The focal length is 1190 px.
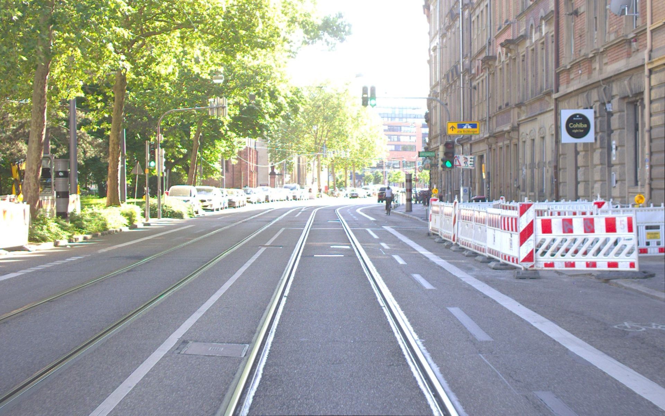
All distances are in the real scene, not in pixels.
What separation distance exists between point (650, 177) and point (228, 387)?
852 inches

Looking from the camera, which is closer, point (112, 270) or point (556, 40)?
point (112, 270)

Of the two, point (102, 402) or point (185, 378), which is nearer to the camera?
point (102, 402)

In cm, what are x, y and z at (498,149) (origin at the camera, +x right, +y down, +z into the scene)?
(754, -240, 5328)

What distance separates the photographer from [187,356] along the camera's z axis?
10.4m

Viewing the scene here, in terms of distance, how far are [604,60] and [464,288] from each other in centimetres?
1781

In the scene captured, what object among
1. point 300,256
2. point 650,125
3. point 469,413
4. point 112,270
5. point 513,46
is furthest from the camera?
point 513,46

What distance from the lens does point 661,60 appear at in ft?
87.6

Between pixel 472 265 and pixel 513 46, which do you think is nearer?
pixel 472 265

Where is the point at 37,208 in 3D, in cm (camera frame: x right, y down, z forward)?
(-706, 13, 2861)

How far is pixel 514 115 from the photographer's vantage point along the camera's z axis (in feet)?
163

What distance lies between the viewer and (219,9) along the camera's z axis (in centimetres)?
3681

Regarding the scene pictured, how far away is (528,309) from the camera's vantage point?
14377 millimetres

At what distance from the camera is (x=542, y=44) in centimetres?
4289

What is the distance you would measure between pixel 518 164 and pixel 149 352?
39.7 metres

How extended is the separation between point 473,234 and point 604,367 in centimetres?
1875

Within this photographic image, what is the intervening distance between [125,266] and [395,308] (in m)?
8.28

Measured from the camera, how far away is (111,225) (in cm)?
3796

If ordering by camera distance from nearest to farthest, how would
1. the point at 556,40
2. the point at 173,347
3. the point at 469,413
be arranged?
the point at 469,413
the point at 173,347
the point at 556,40

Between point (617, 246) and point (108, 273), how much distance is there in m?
9.26

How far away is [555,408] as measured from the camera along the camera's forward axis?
318 inches

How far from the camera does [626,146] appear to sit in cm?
3035

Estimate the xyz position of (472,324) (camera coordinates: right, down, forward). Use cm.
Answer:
(153, 129, 1275)
